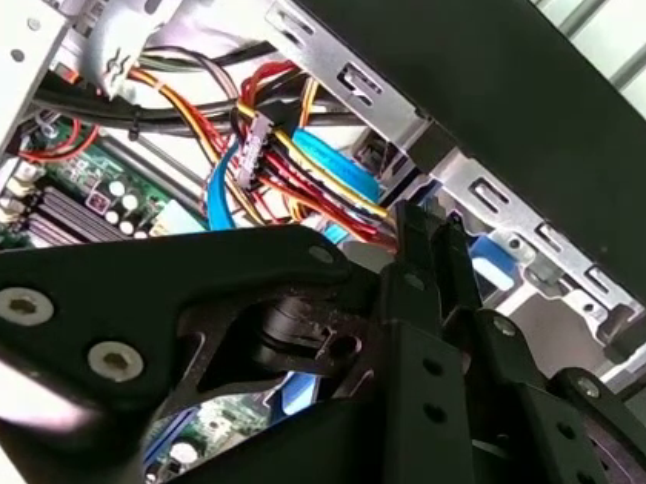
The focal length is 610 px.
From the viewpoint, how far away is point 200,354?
3.78 inches

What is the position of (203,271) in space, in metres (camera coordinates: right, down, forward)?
(-0.018, 0.005, 0.094)

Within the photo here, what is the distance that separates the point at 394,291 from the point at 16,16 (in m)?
0.127

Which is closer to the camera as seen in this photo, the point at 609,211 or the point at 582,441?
the point at 582,441

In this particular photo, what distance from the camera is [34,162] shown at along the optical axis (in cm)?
34.9

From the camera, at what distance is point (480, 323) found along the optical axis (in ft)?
0.396

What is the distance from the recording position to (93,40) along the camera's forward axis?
0.275 meters

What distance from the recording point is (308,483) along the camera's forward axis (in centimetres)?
7.2

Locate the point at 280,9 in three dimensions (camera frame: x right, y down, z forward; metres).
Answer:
(-0.010, -0.056, 0.154)

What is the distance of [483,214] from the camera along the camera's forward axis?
0.571ft

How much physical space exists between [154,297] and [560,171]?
4.70 inches

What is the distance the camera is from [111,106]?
28.5cm

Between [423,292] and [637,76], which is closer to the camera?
[423,292]

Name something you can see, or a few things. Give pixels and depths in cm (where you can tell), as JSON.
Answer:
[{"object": "black case wall", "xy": [586, 123], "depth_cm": 15.5}, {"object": "blue flat cable", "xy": [222, 209]}]

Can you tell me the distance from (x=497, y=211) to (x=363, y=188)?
0.075 metres

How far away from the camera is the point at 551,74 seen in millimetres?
150

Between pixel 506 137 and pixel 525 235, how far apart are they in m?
0.033

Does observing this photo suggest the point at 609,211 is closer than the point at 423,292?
No
